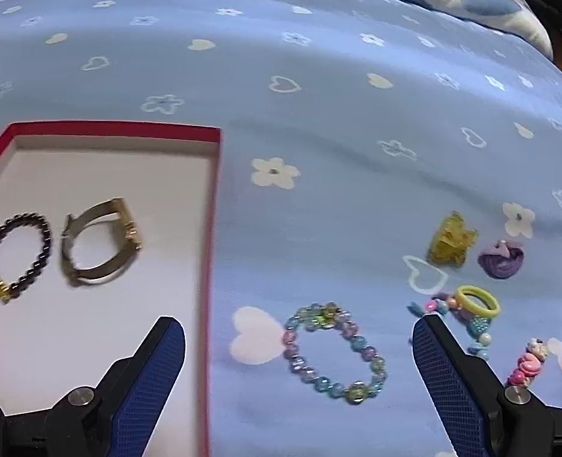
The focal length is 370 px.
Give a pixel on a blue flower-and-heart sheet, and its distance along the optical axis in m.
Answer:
(352,101), 0.412 m

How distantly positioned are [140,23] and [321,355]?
545 millimetres

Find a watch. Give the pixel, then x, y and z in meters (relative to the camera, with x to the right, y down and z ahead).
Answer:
(101,243), at (-0.129, 0.011, 0.242)

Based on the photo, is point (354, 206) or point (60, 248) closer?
point (60, 248)

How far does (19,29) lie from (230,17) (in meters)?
0.393

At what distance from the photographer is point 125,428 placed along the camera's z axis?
0.227ft

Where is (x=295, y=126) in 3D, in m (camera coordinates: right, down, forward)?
(0.015, -0.103, 0.364)

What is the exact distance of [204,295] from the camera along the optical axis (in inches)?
8.90

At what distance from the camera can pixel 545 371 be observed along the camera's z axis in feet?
0.702

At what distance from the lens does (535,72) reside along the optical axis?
675mm

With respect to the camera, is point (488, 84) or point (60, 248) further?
point (488, 84)

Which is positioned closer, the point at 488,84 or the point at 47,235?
the point at 47,235

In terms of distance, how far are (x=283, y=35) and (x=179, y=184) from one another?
35.0 centimetres

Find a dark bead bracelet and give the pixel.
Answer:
(18,254)

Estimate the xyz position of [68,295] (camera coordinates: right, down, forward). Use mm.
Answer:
(-139, 44, 210)

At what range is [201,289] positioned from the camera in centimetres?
23.1

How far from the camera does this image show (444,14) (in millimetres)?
827

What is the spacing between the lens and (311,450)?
0.571 ft

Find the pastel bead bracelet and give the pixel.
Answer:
(333,353)

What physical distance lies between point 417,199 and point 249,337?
0.200 m

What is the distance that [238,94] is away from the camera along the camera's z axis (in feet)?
1.270
